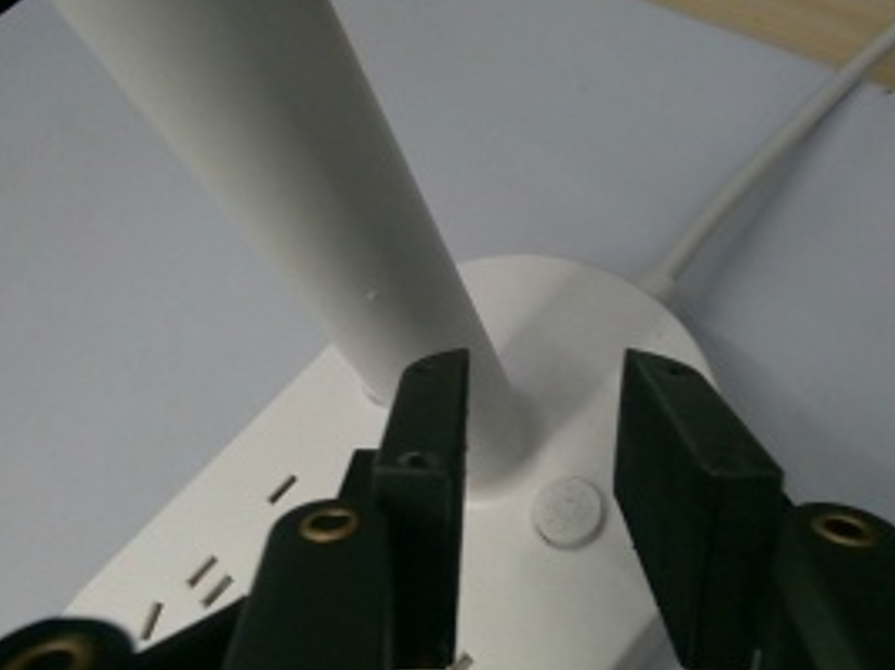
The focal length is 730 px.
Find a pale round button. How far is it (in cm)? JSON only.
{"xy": [571, 507], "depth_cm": 14.2}
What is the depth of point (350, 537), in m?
0.067
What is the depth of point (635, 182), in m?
0.219
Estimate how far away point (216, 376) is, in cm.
22.7
